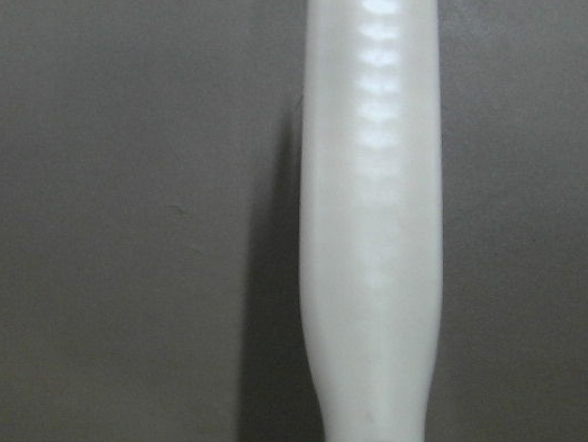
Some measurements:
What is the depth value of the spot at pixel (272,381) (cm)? It's about 23.9 cm away.
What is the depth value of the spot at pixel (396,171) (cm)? It's about 15.4 cm away.
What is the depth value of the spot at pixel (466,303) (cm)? It's about 24.0 cm away.
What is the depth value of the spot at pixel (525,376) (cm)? It's about 23.4 cm away.
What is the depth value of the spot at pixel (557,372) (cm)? It's about 23.3 cm away.
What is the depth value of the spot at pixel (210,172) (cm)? It's about 25.4 cm away.
